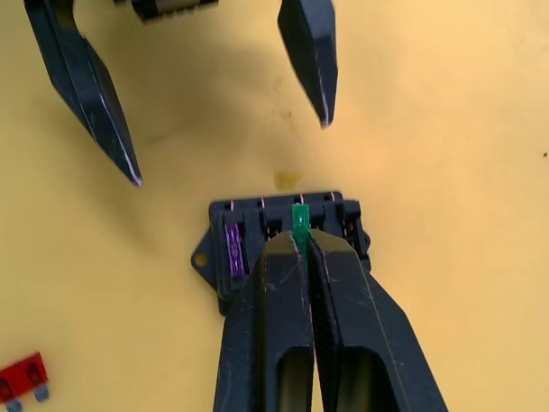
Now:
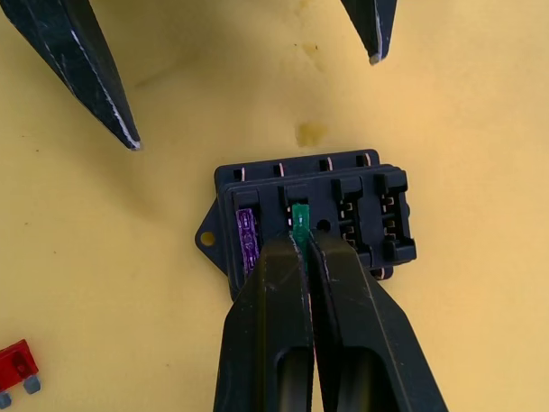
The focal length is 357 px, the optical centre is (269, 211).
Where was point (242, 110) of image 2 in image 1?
[230, 161]
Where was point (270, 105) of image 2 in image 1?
[253, 157]
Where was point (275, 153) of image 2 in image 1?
[258, 193]
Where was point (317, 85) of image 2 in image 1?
[291, 142]
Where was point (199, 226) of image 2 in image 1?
[195, 250]
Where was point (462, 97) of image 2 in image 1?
[409, 151]
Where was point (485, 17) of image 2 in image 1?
[421, 92]
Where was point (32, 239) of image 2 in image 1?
[54, 263]
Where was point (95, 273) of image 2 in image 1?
[104, 293]
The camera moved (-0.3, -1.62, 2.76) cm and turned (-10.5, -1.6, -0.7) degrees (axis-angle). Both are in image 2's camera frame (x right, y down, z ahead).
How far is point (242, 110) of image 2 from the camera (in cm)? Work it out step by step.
In image 1: (230, 161)
Lens distortion: small
Corrected for the turn = (230, 161) rotated by (10.5, 1.6, 0.7) degrees = (240, 92)
Parallax in y = 92 − 110 = -18 px
Pixels from centre = 92 − 211 = -119 px
Depth = (focal length × move down − pixels from centre × move ahead) / parallax = (357 × (-1.62) − (-119) × 2.76) / (-18) = (-578.34 − (-328.44)) / (-18) = -249.9 / (-18) = 13.9 cm
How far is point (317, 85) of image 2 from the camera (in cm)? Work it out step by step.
In image 1: (291, 142)
Lens distortion: small
Corrected for the turn = (291, 142) rotated by (10.5, 1.6, 0.7) degrees = (304, 71)
Parallax in y = 71 − 85 = -14 px
Pixels from centre = 71 − 211 = -140 px
Depth = (focal length × move down − pixels from centre × move ahead) / parallax = (357 × (-1.62) − (-140) × 2.76) / (-14) = (-578.34 − (-386.4)) / (-14) = -191.94 / (-14) = 13.7 cm
